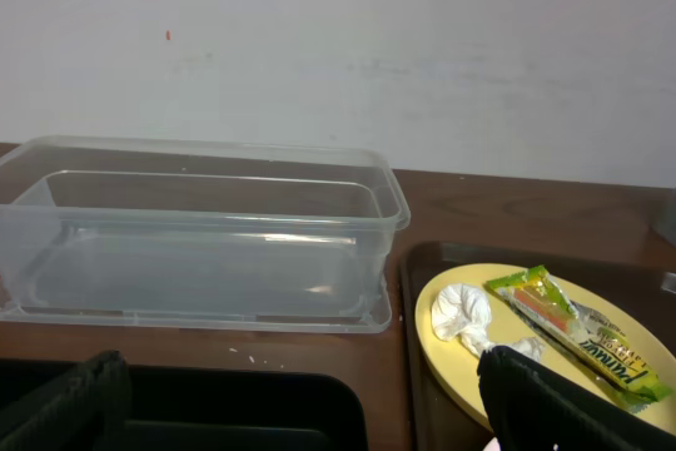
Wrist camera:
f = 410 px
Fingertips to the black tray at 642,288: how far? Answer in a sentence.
The black tray at 642,288 sits 44.8 centimetres from the gripper's fingertips.
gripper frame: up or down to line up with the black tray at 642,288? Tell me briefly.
Shift down.
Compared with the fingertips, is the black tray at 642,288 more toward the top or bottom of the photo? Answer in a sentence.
The black tray at 642,288 is closer to the top edge than the fingertips.
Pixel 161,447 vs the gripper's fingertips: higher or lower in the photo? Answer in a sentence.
Pixel 161,447 is lower in the photo.
